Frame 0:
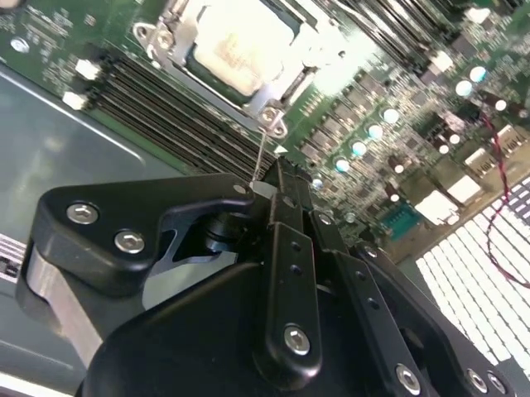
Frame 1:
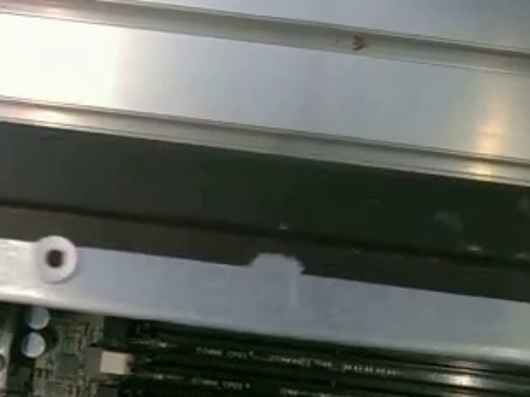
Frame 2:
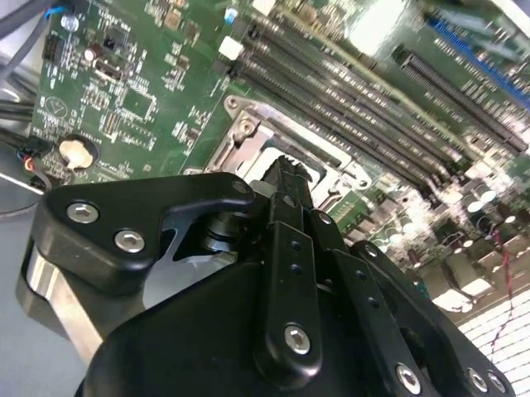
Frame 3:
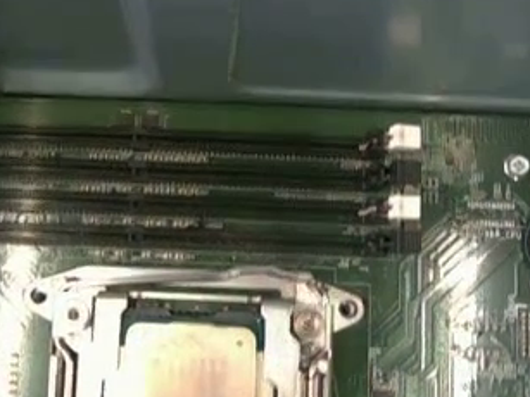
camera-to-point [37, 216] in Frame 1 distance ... 69 mm.
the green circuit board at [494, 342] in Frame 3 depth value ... 212 mm.
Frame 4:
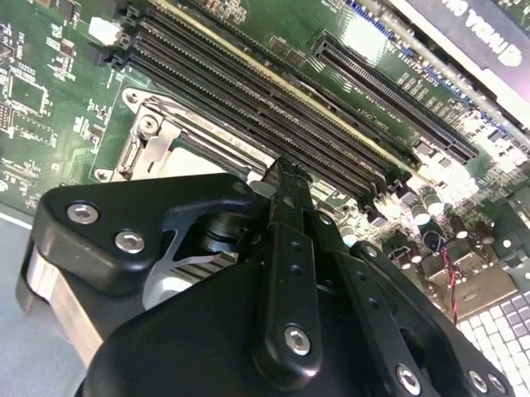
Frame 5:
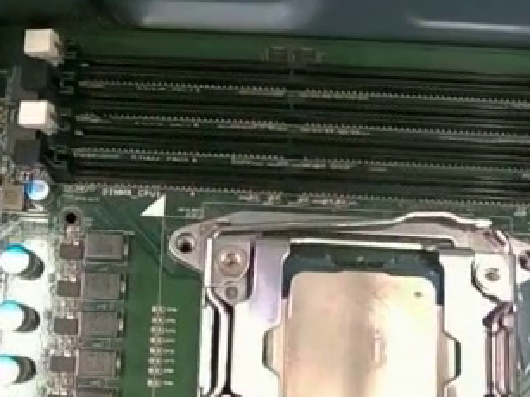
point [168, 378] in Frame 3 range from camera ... 193 mm.
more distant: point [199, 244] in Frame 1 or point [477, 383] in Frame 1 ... Point [477, 383] in Frame 1.
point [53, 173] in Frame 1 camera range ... 69 mm.
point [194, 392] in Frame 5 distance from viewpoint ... 177 mm.
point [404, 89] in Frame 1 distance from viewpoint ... 257 mm.
